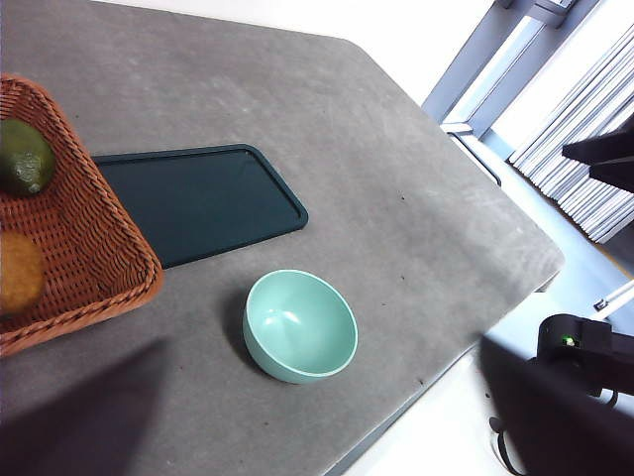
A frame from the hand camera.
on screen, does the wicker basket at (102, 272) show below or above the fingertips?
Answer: Above.
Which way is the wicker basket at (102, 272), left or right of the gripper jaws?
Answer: Left.
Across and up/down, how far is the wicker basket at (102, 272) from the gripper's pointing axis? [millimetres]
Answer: Left by 203 millimetres and down by 102 millimetres.
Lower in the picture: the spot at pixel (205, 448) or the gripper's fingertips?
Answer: The spot at pixel (205, 448).
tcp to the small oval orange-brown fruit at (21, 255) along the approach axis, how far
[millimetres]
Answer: About 215 millimetres.
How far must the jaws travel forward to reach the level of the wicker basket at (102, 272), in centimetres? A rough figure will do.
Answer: About 27 centimetres.
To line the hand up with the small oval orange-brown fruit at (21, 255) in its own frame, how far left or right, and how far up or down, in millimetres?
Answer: Left by 234 millimetres and down by 63 millimetres.
